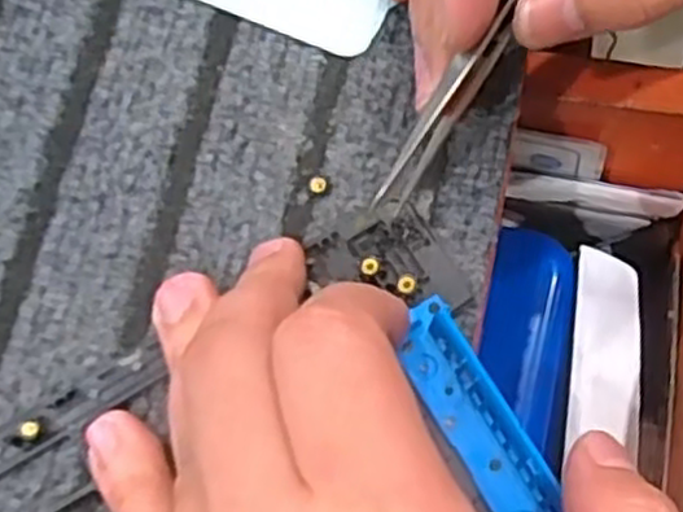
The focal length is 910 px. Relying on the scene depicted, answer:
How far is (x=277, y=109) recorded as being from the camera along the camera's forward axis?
28.1 centimetres

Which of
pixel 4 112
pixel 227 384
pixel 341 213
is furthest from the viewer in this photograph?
pixel 4 112

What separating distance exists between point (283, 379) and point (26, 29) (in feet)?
0.551

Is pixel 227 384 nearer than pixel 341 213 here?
Yes

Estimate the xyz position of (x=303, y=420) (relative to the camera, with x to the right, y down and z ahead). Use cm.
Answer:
(-0.6, 3.2, 18.6)

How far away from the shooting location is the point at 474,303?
0.252 metres

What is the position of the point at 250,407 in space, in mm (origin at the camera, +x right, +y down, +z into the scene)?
(-16, 30, 193)

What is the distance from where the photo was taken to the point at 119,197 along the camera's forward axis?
0.283 m

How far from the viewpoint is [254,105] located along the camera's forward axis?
28.2cm

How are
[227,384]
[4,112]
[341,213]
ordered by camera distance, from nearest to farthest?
[227,384] → [341,213] → [4,112]

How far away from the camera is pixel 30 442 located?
0.263 metres

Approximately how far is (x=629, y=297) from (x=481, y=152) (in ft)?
0.249

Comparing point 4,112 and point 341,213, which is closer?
point 341,213

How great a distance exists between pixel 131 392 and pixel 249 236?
0.050m

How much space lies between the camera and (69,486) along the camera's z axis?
0.262 metres

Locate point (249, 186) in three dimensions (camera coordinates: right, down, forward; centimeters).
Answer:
(-2.4, -2.0, 27.6)

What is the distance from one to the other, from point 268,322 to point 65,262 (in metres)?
0.091

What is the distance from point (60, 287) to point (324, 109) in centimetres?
8.6

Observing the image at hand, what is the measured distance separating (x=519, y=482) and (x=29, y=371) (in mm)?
134

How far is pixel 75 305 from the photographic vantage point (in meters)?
0.277

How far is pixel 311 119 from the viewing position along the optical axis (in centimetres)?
27.8

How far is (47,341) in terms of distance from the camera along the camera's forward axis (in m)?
0.275
